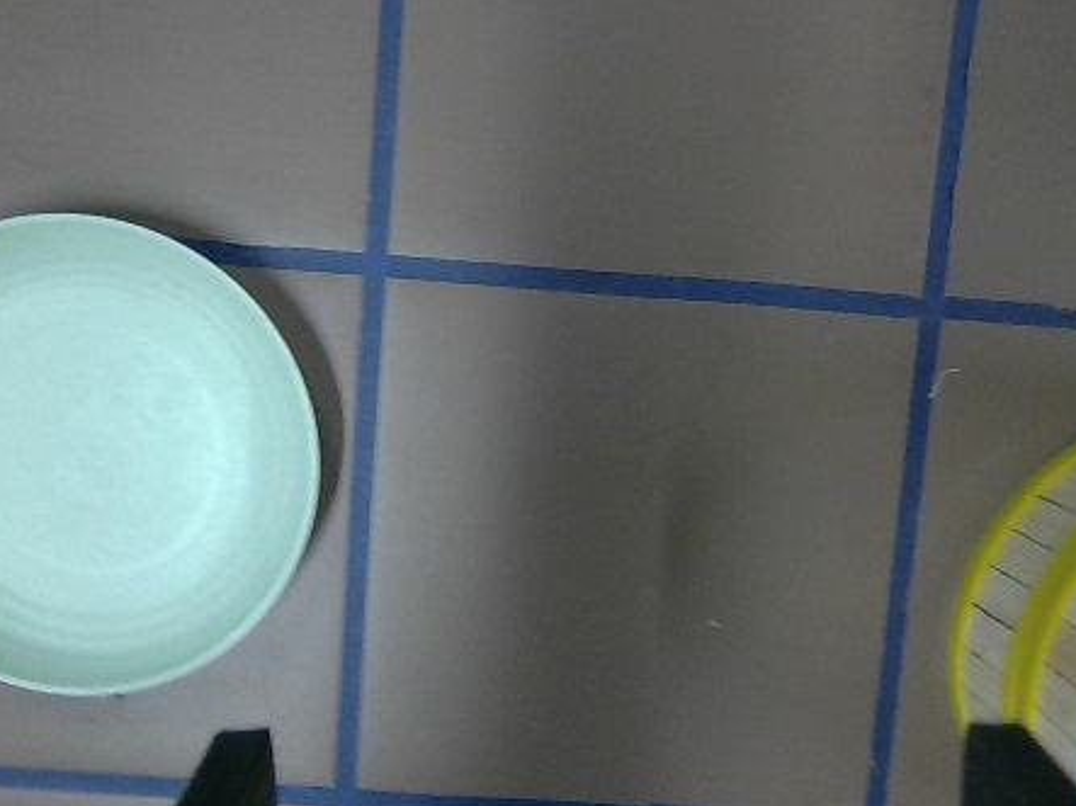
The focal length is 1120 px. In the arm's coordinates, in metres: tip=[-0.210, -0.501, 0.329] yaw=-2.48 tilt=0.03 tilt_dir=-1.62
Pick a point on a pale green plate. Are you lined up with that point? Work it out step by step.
Pale green plate: pixel (71, 430)
Going straight down, the gripper lands at: (540, 414)
Error right in the image ≈ -0.203 m
Error up in the image ≈ -0.005 m
Image right, in the arm's axes = (cos(yaw), sin(yaw)) = (cos(-2.48), sin(-2.48)) = (-0.789, -0.614)
Image up, in the arm's axes = (-sin(yaw), cos(yaw)) = (0.614, -0.789)
Move = error right · image right + error up · image up = -0.203 · (-0.789, -0.614) + (-0.005) · (0.614, -0.789) = (0.157, 0.129) m
New position = tip + move = (-0.210, -0.501) + (0.157, 0.129) = (-0.053, -0.372) m
Length of the move = √(0.157² + 0.129²) = 0.203 m
Lined up (within 0.02 m)? 0.203 ≥ 0.02, so no
